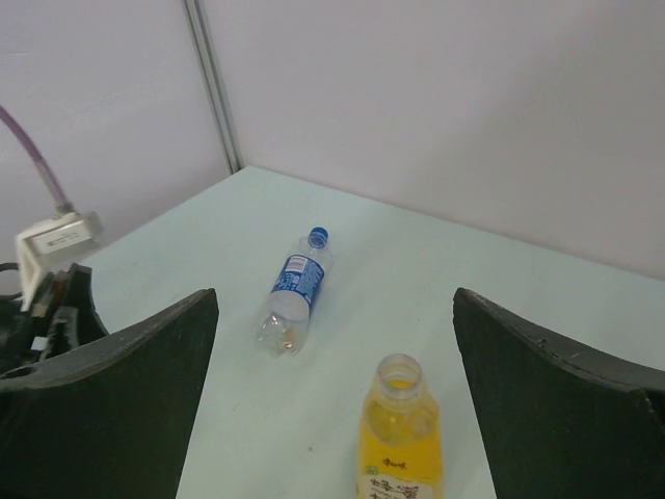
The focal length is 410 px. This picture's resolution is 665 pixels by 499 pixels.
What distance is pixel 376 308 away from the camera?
56.5 cm

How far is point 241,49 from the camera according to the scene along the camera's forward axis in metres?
0.802

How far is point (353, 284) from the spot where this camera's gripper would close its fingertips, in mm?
462

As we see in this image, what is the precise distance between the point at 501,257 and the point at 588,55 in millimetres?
284

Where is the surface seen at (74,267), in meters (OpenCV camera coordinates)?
(-0.228, 0.014, 0.349)

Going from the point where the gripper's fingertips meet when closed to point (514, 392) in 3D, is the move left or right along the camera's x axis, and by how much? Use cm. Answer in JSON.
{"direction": "right", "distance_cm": 4.4}

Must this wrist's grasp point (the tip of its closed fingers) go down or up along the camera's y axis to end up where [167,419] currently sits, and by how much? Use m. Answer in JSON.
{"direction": "down", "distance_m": 0.028}

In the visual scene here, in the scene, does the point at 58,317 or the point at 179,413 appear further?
the point at 58,317

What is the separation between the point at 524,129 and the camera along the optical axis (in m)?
0.556

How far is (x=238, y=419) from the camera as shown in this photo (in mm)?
453

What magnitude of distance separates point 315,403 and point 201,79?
0.745 meters

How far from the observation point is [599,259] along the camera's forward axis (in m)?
0.588

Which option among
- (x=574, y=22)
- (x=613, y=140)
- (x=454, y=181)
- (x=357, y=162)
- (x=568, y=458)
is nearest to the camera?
(x=568, y=458)

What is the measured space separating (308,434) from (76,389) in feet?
1.307

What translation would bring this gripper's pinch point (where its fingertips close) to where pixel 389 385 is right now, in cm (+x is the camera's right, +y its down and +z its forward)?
(3.1, 6.1, 8.7)

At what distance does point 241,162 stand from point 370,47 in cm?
48.4

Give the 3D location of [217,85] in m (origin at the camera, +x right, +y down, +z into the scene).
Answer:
(-0.264, -0.367, 0.892)

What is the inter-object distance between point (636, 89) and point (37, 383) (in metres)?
0.591

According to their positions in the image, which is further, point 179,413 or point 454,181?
point 454,181

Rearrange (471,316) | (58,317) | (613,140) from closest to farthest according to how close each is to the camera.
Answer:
(471,316) → (58,317) → (613,140)

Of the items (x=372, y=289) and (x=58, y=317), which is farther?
(x=372, y=289)

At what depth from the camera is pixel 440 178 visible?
68.1 cm

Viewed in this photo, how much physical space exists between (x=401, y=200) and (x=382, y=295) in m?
0.242

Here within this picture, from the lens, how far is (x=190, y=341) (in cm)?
12.3

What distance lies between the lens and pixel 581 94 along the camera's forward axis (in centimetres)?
49.2

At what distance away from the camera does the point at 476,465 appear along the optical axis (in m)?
0.387

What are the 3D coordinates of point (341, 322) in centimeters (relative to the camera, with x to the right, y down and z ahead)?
(0.6, 9.6, 55.3)
